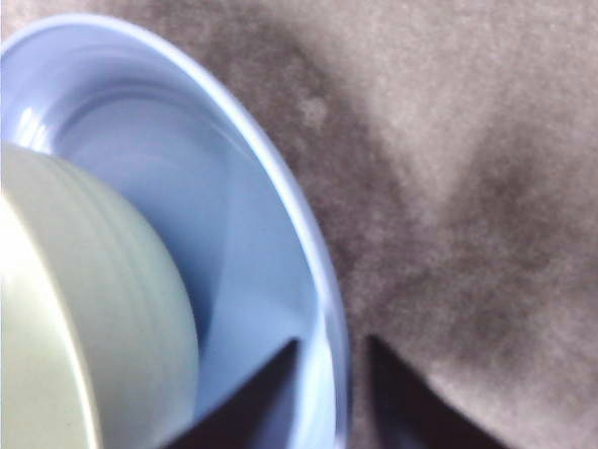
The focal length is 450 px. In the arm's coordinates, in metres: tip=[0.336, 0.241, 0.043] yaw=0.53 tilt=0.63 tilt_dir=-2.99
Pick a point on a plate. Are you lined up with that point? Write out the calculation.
Plate: at (244, 233)
Spot straight below the gripper: (335, 351)
Error right in the image ≈ -0.034 m
Error up in the image ≈ 0.029 m
Image right, in the arm's axes = (cos(yaw), sin(yaw)) = (cos(0.53), sin(0.53)) = (0.863, 0.506)
Image up, in the arm's axes = (-sin(yaw), cos(yaw)) = (-0.506, 0.863)
Move = error right × image right + error up × image up = -0.034 × (0.863, 0.506) + 0.029 × (-0.506, 0.863) = (-0.044, 0.008) m
New position = tip + move = (0.336, 0.241) + (-0.044, 0.008) = (0.292, 0.249) m
Length of the move = √((-0.044)² + 0.008²) = 0.045 m
Lined up (within 0.02 m)? 0.045 ≥ 0.02, so no
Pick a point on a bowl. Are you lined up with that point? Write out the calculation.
Bowl: at (92, 346)
Spot straight below the gripper: (335, 351)
Error right in the image ≈ -0.033 m
Error up in the image ≈ 0.009 m
Image right, in the arm's axes = (cos(yaw), sin(yaw)) = (cos(0.53), sin(0.53)) = (0.863, 0.506)
Image up, in the arm's axes = (-sin(yaw), cos(yaw)) = (-0.506, 0.863)
Move = error right × image right + error up × image up = -0.033 × (0.863, 0.506) + 0.009 × (-0.506, 0.863) = (-0.033, -0.009) m
New position = tip + move = (0.336, 0.241) + (-0.033, -0.009) = (0.303, 0.232) m
Length of the move = √((-0.033)² + (-0.009)²) = 0.034 m
Lined up (within 0.02 m)? 0.034 ≥ 0.02, so no
